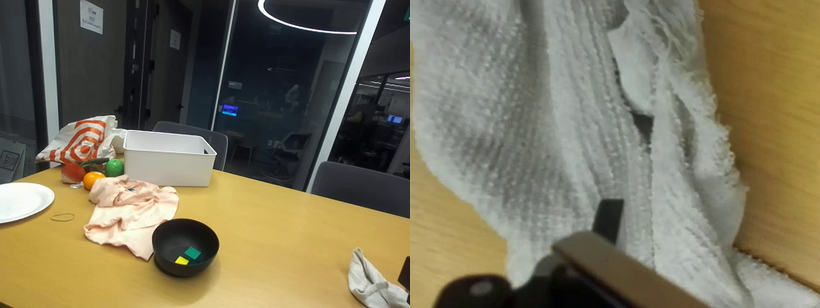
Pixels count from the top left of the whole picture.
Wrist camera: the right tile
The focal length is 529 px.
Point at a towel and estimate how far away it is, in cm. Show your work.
Position in the image: (487, 97)
Endpoints: (436, 177), (704, 55)
Size in the image = sqrt((704 - 436)^2 + (177 - 55)^2) = 294 px
Real size ≈ 12.7 cm
Depth = focal length * real size / size in the image = 529 * 12.7 / 294 = 22.9 cm
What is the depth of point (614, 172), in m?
0.232
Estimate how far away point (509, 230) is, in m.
0.223
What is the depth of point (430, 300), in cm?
32.3
